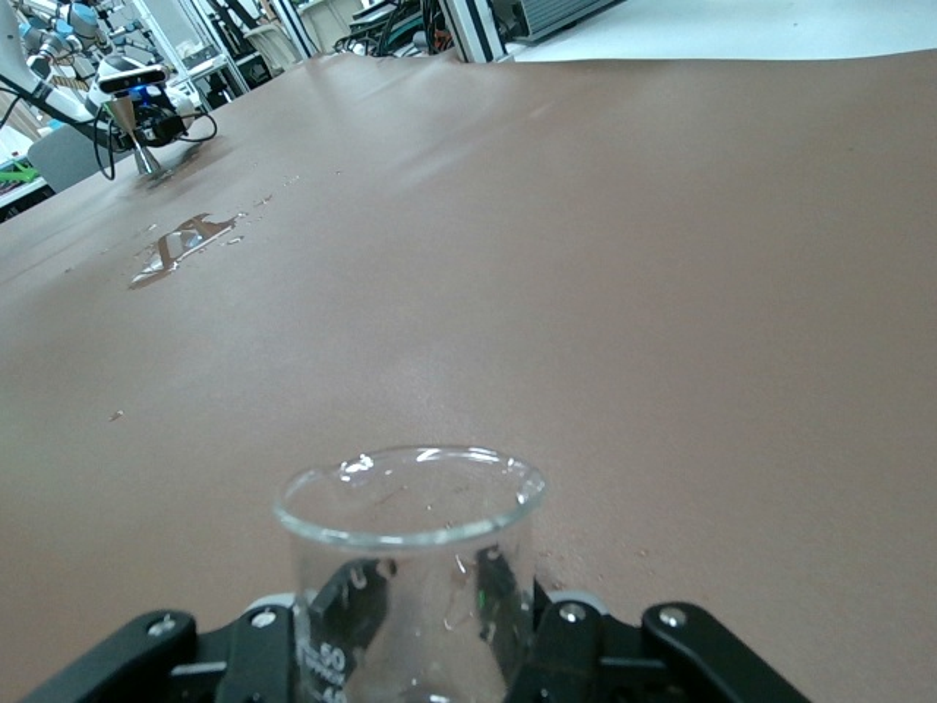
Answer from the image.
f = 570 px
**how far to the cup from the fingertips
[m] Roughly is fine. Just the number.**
0.05

